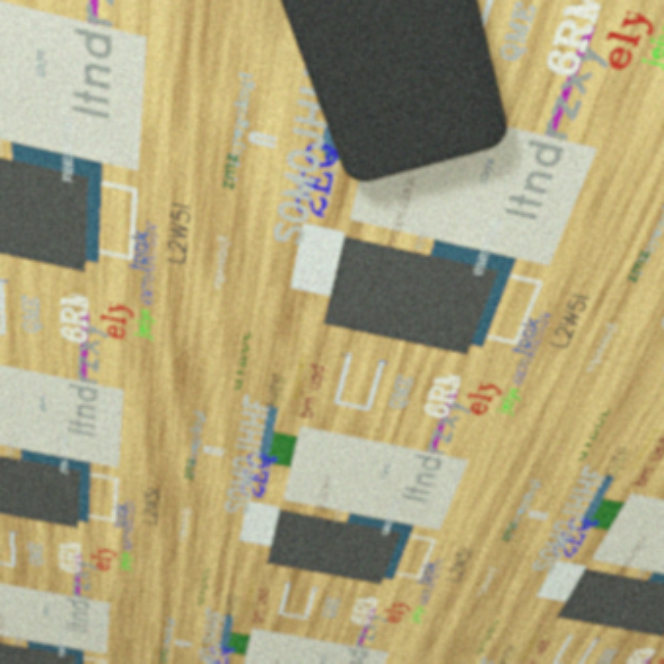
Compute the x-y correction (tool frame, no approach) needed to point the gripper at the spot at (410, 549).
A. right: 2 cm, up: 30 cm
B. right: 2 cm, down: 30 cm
B. right: 2 cm, down: 30 cm
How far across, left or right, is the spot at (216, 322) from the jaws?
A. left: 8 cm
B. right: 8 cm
A. left: 8 cm
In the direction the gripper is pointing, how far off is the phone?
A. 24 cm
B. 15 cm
A. 24 cm
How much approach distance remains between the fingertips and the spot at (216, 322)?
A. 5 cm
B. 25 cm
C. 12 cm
B. 25 cm
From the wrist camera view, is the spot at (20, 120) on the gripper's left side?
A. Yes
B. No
A. Yes
